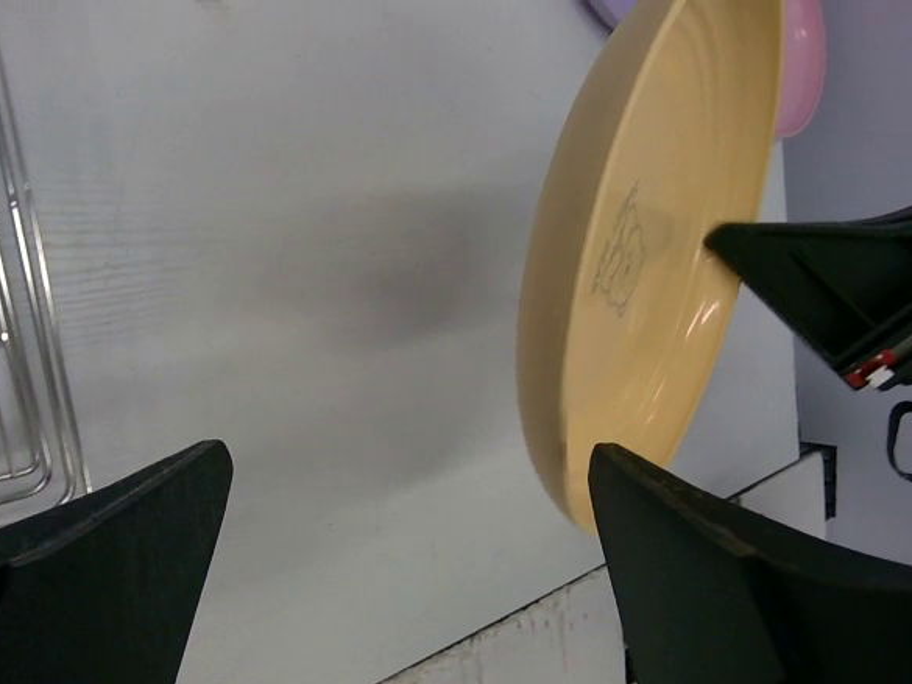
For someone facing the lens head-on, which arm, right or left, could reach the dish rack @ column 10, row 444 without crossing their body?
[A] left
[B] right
[B]
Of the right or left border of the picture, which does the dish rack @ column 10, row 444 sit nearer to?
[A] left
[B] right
[A]
